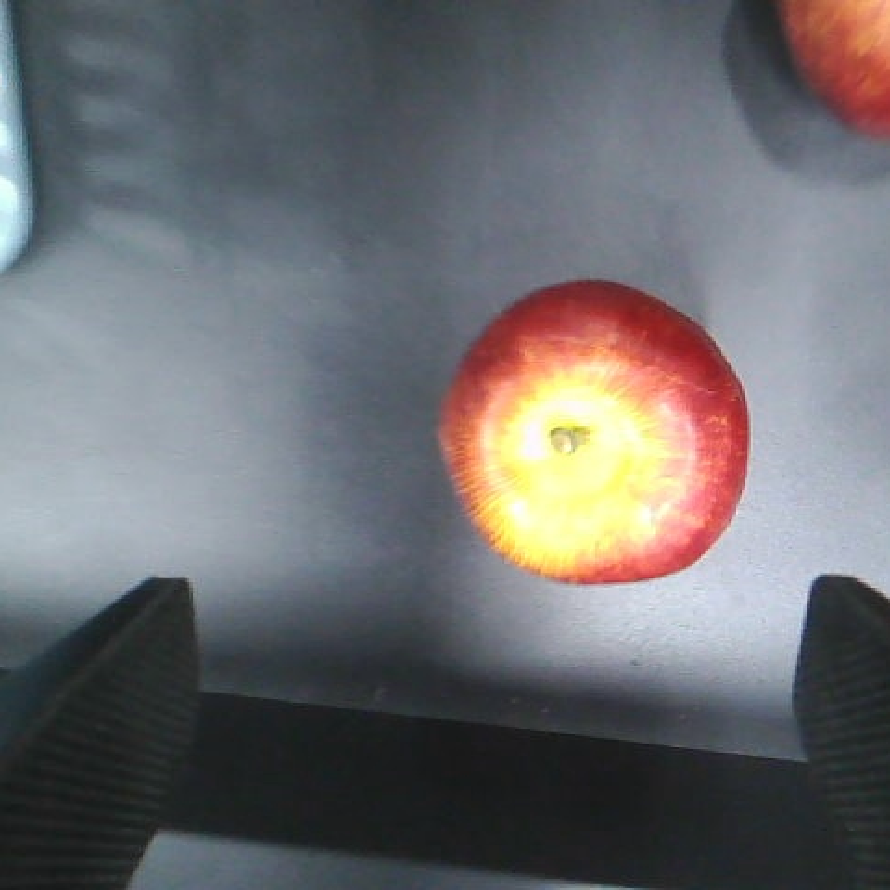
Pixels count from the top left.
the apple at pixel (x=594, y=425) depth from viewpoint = 0.201 metres
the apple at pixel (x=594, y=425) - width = 0.071 metres
